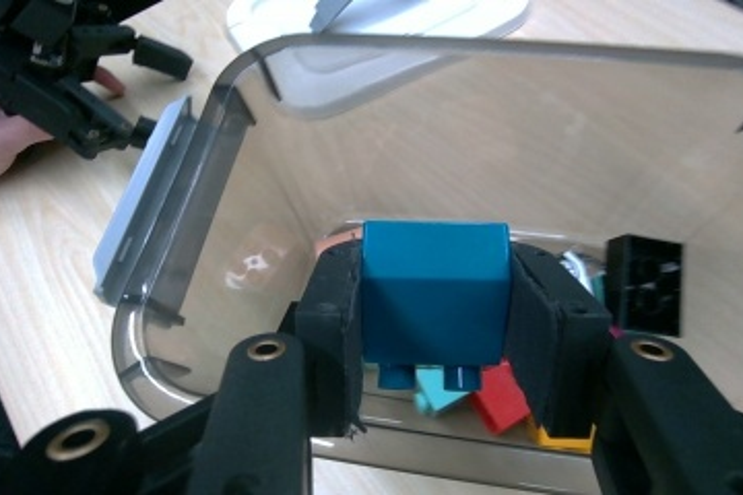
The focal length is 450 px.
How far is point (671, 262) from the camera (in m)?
0.222
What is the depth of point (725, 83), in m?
0.177
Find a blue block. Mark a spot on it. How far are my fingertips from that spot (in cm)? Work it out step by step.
Where the fingertips would meet: pixel (428, 273), depth ≈ 11.2 cm
Blue block: pixel (434, 262), depth ≈ 9.7 cm
Forward = object depth − fingertip depth = 9.7 − 11.2 = -1.5 cm
Right of the fingertips ≈ 0.0 cm
Down from the fingertips ≈ -0.3 cm
Distance = √(forward² + right² + down²) = √((-1.5)² + 0.0² + (-0.3)²) = 1.5 cm
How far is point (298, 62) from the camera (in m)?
0.201
